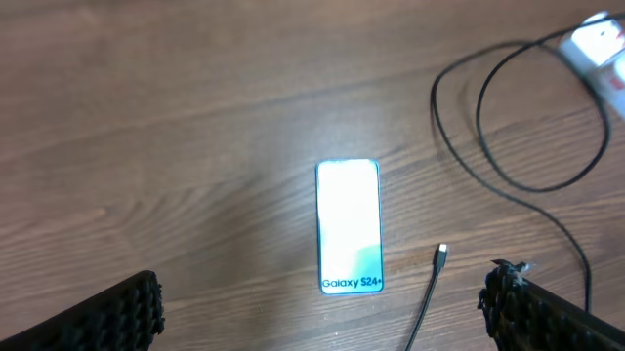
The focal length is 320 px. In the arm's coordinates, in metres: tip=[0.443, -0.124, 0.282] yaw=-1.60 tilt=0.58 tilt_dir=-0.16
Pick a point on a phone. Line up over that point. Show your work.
Phone: at (348, 176)
Spot straight below the gripper: (290, 231)
Gap right in the picture ≈ 0.068 m
Gap up in the picture ≈ 0.068 m
Picture right, in the arm's axes = (cos(yaw), sin(yaw)) = (cos(-1.60), sin(-1.60)) = (-0.029, -1.000)
Picture up, in the arm's axes = (-sin(yaw), cos(yaw)) = (1.000, -0.029)
Move = gap right × picture right + gap up × picture up = 0.068 × (-0.029, -1.000) + 0.068 × (1.000, -0.029) = (0.066, -0.070) m
Target = tip + move = (0.443, -0.124) + (0.066, -0.070) = (0.509, -0.194) m
Distance to move = √(0.066² + (-0.070)²) = 0.096 m
Lined up before the move (within 0.02 m)? 0.096 ≥ 0.02, so no
